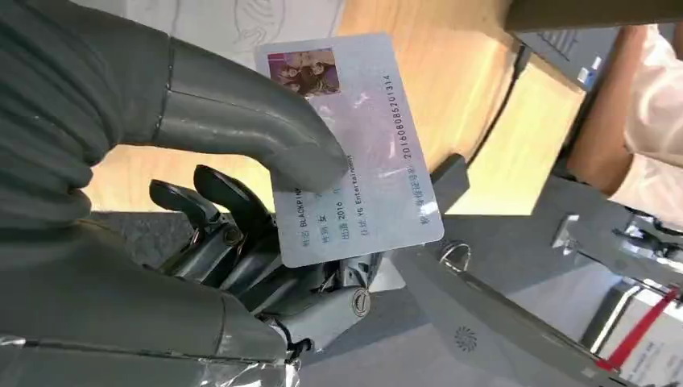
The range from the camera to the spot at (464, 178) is 42.6 centimetres.
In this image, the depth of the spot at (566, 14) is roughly 32.4 centimetres.
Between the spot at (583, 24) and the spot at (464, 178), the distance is 18.9 centimetres.
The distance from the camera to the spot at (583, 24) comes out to 31.4 centimetres.
